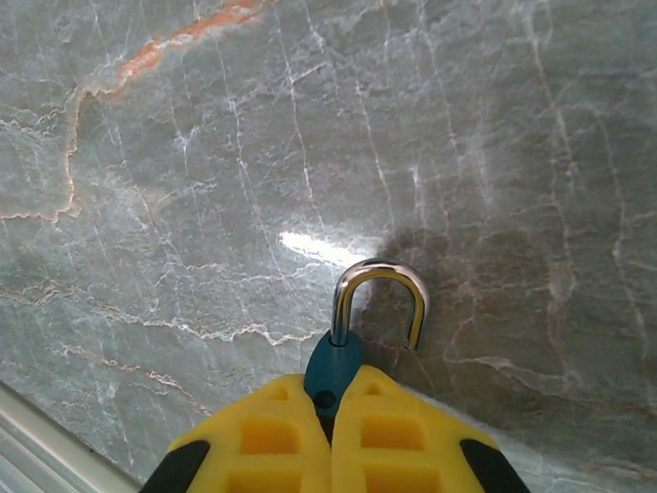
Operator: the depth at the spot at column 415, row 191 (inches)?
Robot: 3.4 in
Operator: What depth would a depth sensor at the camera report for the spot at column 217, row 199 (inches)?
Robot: 4.5 in
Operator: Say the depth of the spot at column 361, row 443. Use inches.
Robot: 2.6 in
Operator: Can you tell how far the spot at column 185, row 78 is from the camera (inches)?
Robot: 4.2 in
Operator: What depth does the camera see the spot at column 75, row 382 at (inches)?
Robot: 7.3 in
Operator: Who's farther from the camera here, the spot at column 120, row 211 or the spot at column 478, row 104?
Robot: The spot at column 120, row 211
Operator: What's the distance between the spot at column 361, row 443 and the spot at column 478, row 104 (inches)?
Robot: 2.5 in
